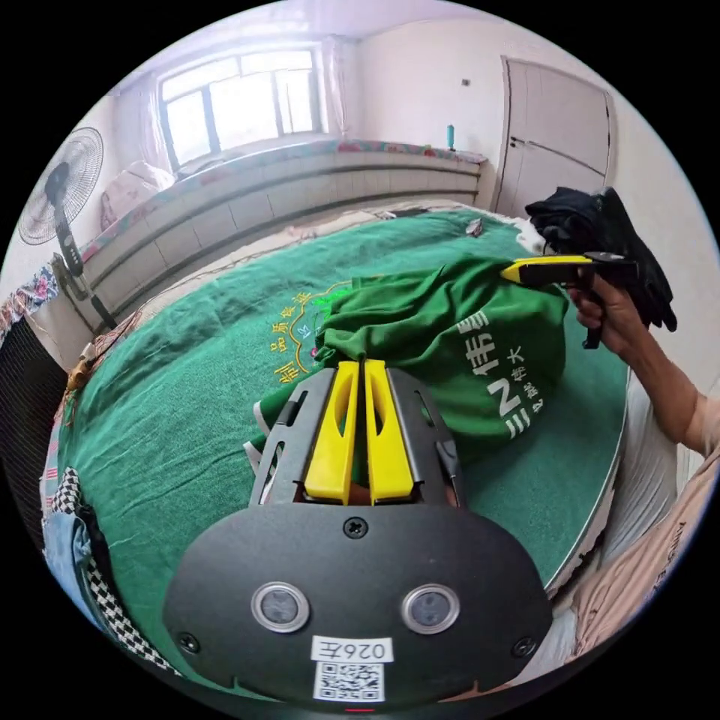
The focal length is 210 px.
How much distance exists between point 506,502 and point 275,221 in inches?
63.12

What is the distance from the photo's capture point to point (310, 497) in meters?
0.061

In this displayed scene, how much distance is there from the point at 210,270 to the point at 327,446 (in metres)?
0.748

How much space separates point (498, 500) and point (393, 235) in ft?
2.055

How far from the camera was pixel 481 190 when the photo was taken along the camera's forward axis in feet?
5.783

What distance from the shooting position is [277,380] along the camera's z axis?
274 millimetres

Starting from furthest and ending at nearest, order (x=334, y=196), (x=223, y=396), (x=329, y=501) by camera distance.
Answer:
(x=334, y=196) > (x=223, y=396) > (x=329, y=501)

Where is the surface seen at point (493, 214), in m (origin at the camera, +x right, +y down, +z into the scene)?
(0.657, -0.751, 0.771)

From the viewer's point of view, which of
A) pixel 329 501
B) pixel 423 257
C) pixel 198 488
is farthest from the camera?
pixel 423 257

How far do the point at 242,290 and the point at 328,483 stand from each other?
467 millimetres

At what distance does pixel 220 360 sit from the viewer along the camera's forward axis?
30.0 centimetres

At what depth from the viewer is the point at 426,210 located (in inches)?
29.09

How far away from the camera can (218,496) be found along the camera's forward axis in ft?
0.577

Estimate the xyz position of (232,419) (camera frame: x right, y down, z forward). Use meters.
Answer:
(-0.167, 0.070, 0.237)

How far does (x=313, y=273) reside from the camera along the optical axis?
16.99 inches

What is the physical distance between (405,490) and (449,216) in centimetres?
91.6

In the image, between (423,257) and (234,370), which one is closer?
(234,370)

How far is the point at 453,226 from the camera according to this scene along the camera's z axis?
605 millimetres

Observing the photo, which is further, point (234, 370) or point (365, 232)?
point (365, 232)

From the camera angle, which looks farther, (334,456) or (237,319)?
(237,319)

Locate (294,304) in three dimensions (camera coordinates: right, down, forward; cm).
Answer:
(-12.8, -11.4, 37.5)

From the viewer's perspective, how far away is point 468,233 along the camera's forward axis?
1.931 feet

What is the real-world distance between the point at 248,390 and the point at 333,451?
0.786 ft
